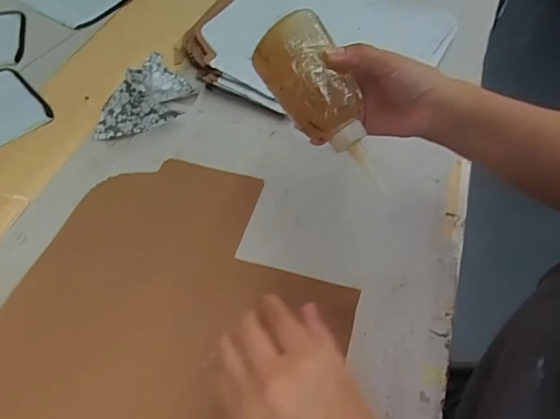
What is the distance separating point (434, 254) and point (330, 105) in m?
0.199

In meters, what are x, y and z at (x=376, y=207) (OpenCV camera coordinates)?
(0.102, -0.001, 0.463)

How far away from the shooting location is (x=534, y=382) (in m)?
0.249

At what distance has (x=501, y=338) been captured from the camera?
0.302 metres

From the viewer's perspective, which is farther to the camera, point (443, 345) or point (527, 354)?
point (443, 345)

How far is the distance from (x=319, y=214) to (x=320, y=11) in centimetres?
60.3

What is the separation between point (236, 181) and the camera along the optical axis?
1.572ft

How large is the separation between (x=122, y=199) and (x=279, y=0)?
0.516 meters

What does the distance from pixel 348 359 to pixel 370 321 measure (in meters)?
0.043

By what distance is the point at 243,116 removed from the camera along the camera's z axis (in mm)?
531

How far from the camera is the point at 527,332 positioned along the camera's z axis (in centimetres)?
28.0

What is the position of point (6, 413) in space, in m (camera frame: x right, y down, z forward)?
(-0.231, 0.173, 0.308)

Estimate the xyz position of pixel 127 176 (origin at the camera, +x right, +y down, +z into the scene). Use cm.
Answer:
(-17.9, -3.8, 46.4)

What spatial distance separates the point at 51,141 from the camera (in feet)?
1.571

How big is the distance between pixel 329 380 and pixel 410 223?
0.266 meters

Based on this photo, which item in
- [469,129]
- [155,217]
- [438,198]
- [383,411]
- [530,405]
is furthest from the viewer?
[438,198]

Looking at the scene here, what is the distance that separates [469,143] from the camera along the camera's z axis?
0.387m

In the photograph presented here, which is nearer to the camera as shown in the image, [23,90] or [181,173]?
[181,173]

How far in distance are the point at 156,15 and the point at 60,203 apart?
1.807 feet

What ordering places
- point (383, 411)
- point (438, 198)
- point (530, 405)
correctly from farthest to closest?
point (438, 198) → point (383, 411) → point (530, 405)

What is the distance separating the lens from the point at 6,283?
37.8cm

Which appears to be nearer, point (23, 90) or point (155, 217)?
point (155, 217)

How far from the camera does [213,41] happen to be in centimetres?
68.9
